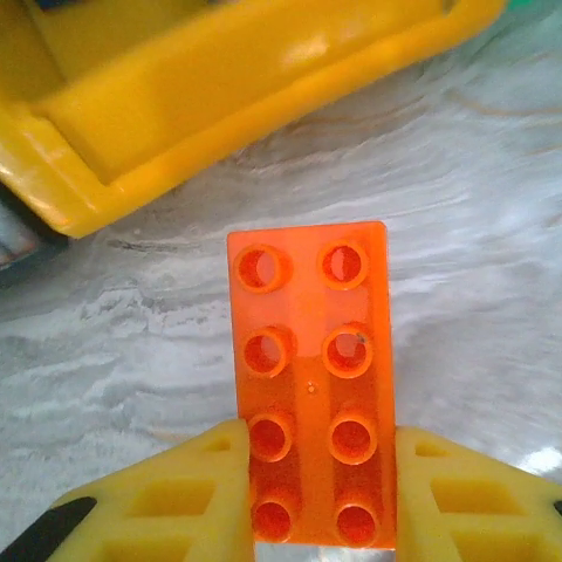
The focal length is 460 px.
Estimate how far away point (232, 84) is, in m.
0.099
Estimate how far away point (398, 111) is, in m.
0.139
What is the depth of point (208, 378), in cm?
13.3
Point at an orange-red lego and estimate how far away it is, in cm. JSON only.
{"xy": [309, 292], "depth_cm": 8.6}
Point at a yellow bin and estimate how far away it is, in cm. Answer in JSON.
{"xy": [91, 104], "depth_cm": 9.1}
